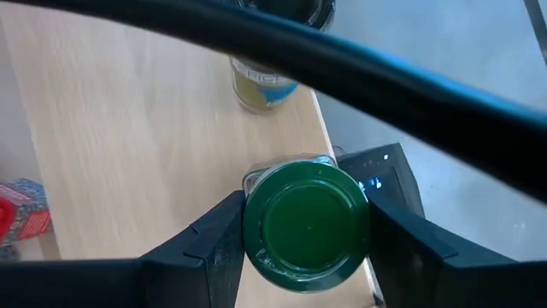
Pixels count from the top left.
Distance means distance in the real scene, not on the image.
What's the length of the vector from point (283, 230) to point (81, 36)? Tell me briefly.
20.8 centimetres

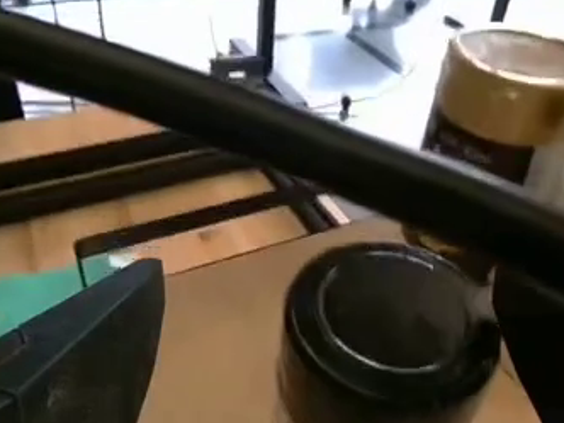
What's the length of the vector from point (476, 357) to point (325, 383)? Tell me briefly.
2.4 centimetres

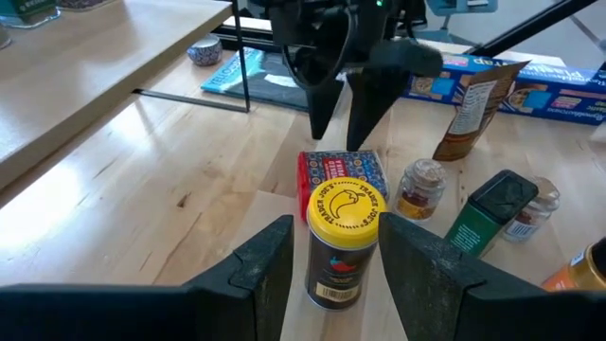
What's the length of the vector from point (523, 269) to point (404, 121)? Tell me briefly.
23.7 centimetres

